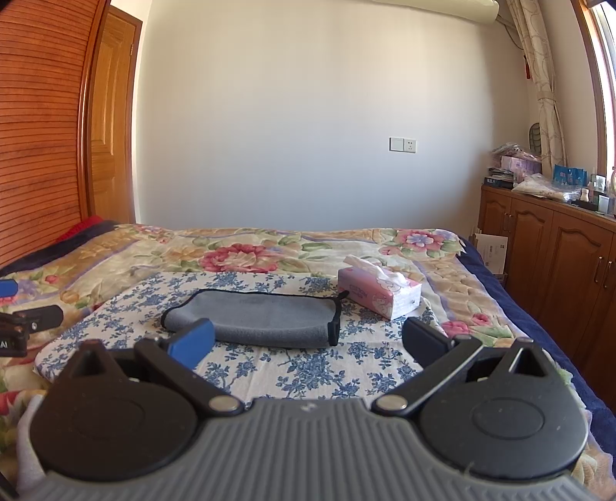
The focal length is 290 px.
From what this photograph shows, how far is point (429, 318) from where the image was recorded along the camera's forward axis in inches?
19.87

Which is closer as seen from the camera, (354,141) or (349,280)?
(349,280)

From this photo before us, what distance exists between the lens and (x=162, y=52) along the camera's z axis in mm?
1591

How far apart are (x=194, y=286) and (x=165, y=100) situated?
1812 mm

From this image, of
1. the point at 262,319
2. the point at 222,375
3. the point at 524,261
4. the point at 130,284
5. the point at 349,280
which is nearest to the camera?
the point at 222,375

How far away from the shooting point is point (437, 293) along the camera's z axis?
66.4cm

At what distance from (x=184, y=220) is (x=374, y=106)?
5.130ft

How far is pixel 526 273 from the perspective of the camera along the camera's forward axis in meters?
1.177

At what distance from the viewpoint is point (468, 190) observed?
172.2 cm

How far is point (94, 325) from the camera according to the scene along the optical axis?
429 mm

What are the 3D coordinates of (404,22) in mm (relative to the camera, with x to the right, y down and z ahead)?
(654, -1594, 1409)

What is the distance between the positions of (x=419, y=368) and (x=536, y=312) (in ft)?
3.918

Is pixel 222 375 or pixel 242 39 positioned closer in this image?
pixel 222 375

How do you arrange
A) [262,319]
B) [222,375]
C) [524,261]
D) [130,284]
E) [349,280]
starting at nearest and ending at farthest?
[222,375] → [262,319] → [349,280] → [130,284] → [524,261]

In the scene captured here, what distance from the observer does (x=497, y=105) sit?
1502 millimetres

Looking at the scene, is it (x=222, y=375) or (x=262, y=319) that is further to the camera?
(x=262, y=319)

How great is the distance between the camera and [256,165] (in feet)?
5.994

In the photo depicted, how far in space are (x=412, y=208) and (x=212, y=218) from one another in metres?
1.396

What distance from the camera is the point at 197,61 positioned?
161.4cm

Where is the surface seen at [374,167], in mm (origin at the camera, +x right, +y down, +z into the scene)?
(414, -555, 1757)

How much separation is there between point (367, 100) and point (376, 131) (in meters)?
0.219

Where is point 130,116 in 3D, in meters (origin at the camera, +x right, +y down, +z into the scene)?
(-1.383, -1.049, 1.696)

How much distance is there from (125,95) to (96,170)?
0.657 m
